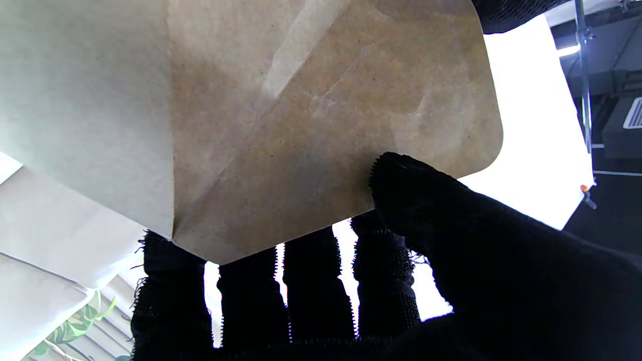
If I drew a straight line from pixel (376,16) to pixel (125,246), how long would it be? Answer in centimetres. They're about 51.9 cm apart.
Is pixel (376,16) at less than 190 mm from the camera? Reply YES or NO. YES.
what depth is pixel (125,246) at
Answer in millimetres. Somewhere near 451 mm.
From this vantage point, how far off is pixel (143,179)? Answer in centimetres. Looks like 7.5 cm.
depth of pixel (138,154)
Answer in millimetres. Looks like 72 mm.
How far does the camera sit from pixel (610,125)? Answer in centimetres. Depth: 244.6 cm.
